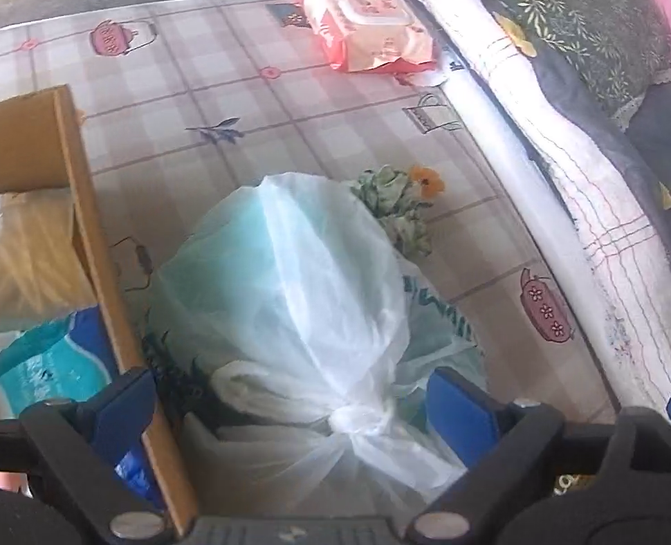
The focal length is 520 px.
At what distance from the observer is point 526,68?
0.479m

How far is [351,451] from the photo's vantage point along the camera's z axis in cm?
25.3

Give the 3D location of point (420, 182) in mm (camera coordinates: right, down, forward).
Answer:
(79, -83, 469)

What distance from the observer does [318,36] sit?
1.751 ft

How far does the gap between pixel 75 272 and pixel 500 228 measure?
361mm

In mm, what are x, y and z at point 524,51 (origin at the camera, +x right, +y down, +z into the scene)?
(202, -228, 481)

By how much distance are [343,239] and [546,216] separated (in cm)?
27.0

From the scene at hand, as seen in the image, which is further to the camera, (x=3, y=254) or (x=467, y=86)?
(x=467, y=86)

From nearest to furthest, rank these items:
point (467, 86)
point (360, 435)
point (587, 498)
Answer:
1. point (587, 498)
2. point (360, 435)
3. point (467, 86)

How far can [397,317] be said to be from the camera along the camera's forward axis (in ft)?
0.899

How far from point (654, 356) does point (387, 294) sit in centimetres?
27.6

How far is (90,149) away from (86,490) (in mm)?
419

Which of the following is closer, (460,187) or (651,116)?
(460,187)

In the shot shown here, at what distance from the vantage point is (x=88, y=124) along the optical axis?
1.402 ft

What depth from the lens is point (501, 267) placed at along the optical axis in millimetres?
438

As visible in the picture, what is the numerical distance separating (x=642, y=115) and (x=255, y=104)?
496mm

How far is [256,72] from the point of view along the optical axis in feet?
1.656

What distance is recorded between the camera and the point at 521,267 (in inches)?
17.45

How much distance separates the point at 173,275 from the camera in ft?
1.011

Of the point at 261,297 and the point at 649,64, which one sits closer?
the point at 261,297

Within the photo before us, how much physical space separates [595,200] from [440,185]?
0.497 feet

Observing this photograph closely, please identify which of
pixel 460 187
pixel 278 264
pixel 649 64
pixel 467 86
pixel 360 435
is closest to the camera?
pixel 360 435

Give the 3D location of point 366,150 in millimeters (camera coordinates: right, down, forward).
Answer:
(30, -114, 477)
